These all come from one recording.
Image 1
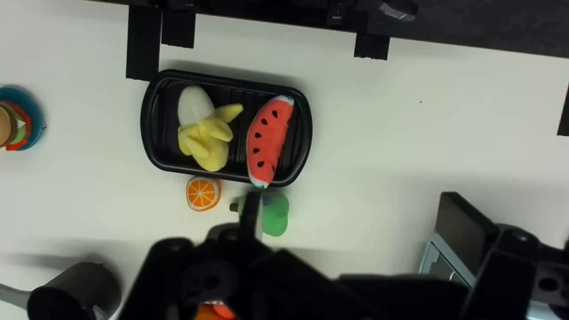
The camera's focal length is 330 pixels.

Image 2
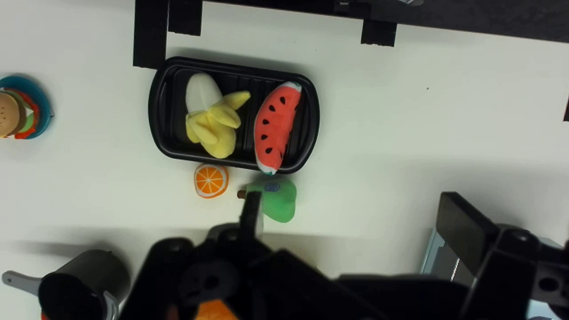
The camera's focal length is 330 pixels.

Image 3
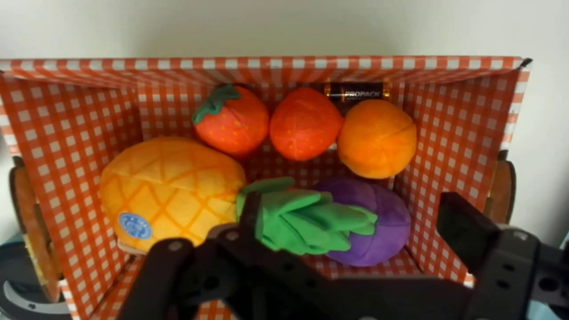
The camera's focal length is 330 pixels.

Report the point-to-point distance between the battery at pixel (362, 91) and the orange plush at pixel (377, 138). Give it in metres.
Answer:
around 0.04 m
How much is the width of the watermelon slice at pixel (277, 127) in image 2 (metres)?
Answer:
around 0.06 m
